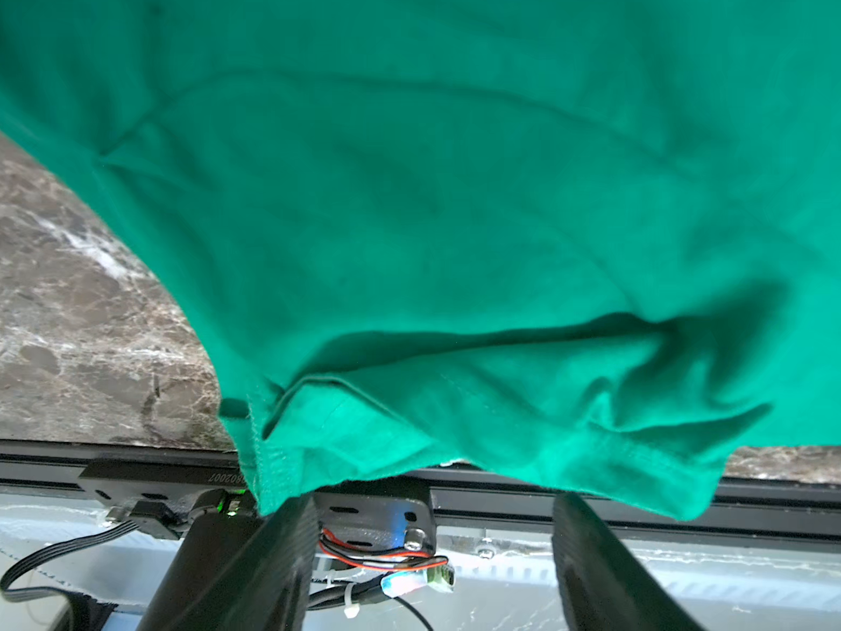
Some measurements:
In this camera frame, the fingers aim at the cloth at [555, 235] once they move up.
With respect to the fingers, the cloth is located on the right.
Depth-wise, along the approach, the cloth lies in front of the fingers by three centimetres.
